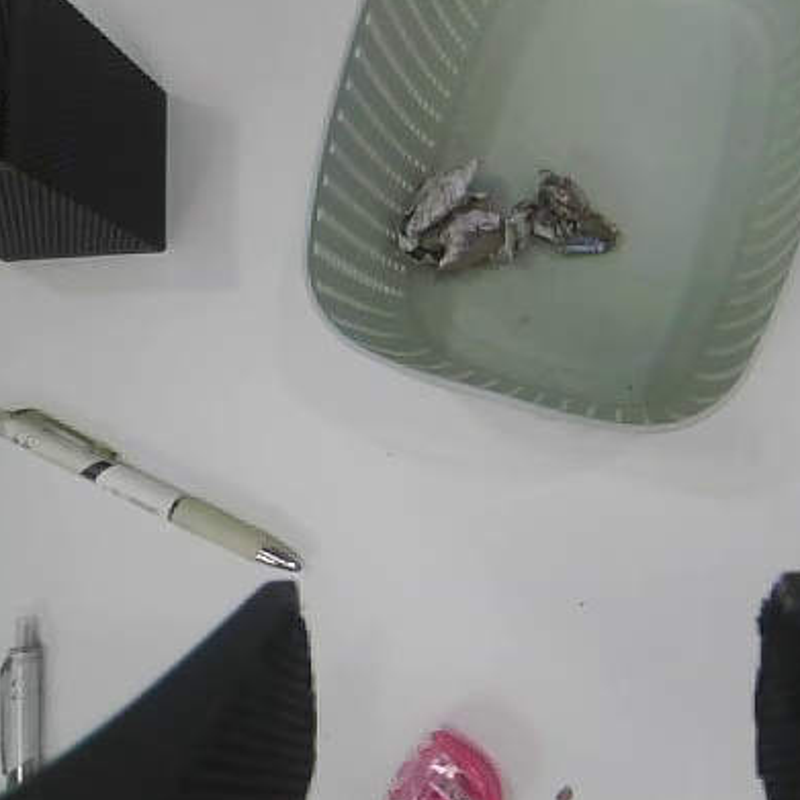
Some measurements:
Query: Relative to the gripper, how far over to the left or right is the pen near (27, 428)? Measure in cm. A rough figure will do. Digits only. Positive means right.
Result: -20
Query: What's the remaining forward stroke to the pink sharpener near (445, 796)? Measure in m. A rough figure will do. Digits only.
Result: 0.17
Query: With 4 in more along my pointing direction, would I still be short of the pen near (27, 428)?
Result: Yes.
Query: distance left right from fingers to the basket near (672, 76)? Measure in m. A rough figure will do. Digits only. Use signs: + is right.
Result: +0.07
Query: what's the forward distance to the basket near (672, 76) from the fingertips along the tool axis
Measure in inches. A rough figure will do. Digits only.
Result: 13
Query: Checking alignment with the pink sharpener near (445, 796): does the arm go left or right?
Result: left
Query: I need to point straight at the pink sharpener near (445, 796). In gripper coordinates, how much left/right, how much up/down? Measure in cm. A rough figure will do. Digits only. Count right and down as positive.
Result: (-3, +21)
